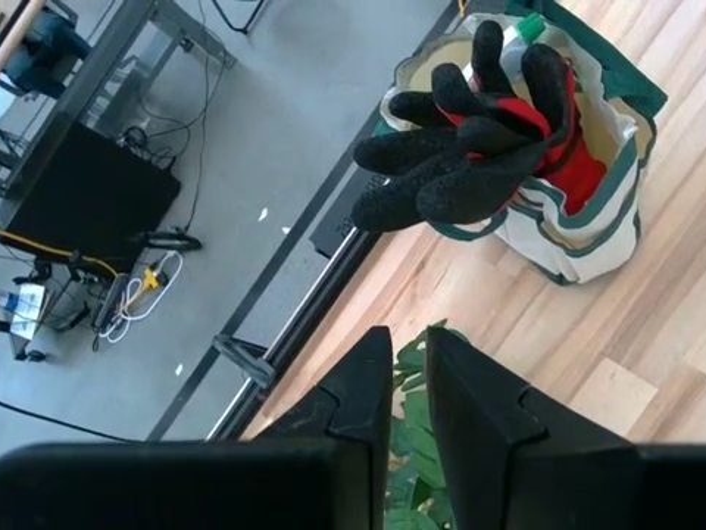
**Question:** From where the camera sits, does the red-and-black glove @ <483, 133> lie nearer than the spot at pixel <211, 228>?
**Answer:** yes

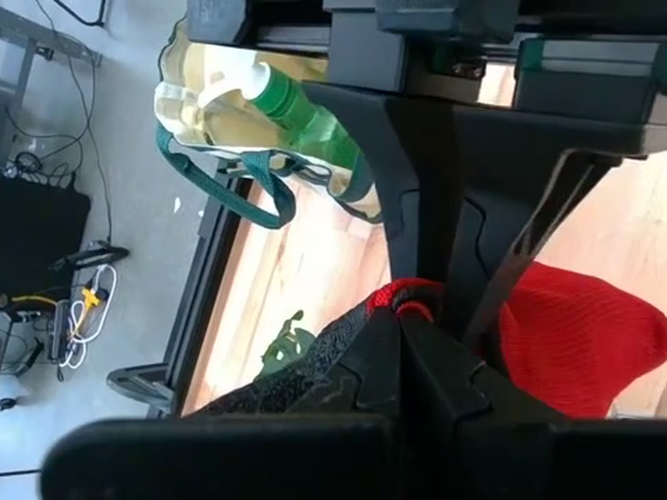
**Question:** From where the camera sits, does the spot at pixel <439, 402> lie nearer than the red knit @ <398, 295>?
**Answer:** yes

